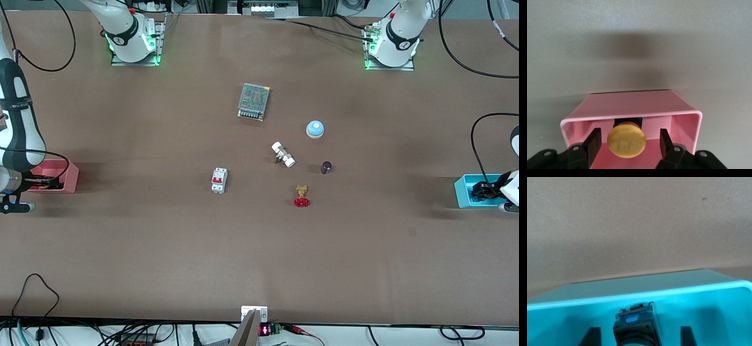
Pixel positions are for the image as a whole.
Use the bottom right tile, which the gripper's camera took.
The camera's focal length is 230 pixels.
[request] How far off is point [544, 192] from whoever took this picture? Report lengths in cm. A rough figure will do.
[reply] Approximately 18 cm.
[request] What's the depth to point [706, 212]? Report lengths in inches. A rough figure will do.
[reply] Approximately 7 in.
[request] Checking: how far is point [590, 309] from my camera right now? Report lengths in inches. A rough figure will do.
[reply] Approximately 8 in.
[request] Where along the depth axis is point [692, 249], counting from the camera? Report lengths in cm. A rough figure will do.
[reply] Approximately 18 cm.
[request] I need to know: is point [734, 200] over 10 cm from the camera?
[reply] Yep.
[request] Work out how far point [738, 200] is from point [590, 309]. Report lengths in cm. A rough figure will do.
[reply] Approximately 15 cm.
